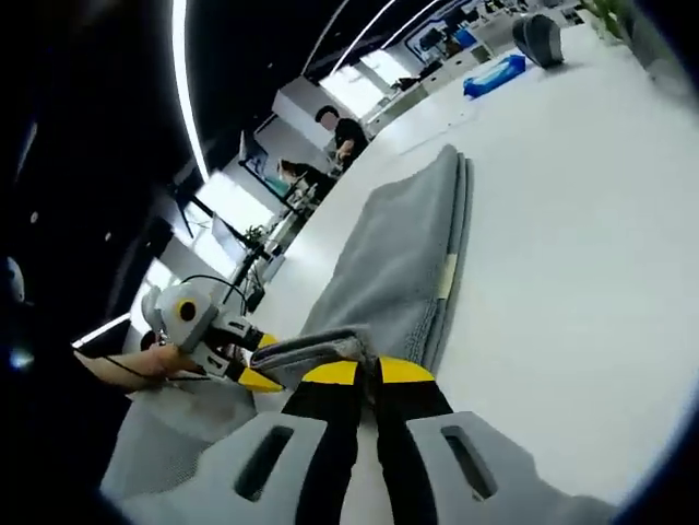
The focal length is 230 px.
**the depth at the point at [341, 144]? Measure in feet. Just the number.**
7

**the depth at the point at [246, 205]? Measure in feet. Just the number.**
14

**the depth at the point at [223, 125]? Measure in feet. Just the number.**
10

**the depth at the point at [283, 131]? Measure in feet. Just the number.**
14

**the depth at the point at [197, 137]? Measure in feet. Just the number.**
8

